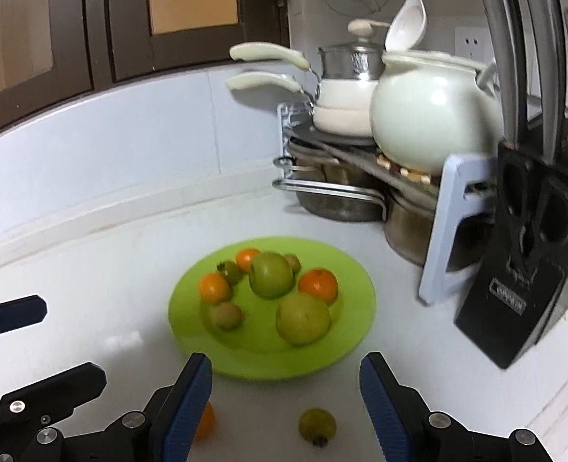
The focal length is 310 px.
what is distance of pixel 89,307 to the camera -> Around 0.347 metres
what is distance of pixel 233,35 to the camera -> Around 0.545 metres
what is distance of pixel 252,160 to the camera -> Around 0.616 metres
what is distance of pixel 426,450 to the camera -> Around 0.060 metres
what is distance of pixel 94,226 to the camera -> Around 0.529 metres
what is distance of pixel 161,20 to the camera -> Around 0.487 metres
